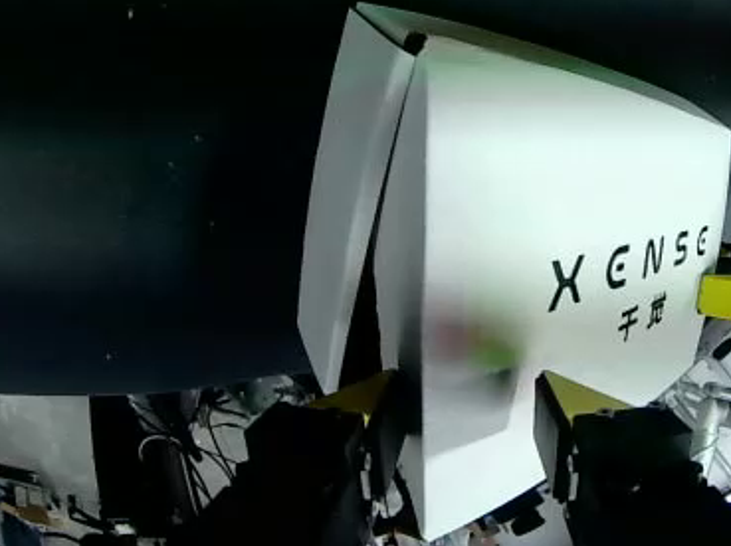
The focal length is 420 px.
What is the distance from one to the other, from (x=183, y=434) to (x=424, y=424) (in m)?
1.067

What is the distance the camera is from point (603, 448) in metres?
0.066

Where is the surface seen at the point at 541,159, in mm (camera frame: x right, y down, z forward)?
(43, -28, 93)

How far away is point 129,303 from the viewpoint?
0.511 ft

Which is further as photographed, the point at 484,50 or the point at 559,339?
the point at 559,339

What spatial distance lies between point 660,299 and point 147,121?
0.649 ft

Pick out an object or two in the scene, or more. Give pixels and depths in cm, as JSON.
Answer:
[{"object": "box", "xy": [527, 214], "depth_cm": 9.6}]

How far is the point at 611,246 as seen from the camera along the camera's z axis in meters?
0.114

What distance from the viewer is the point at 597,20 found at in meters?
0.123

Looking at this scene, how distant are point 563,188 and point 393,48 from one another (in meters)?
0.057

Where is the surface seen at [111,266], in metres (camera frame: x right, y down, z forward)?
(-0.099, 0.001, 0.140)

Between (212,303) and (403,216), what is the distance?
112 mm

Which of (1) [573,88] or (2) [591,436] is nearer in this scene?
(2) [591,436]

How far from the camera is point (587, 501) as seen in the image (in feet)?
0.201

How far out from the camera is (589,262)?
112mm

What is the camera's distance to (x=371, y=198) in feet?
0.339

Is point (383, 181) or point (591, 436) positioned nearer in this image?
point (591, 436)

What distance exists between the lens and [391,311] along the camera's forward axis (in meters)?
0.111
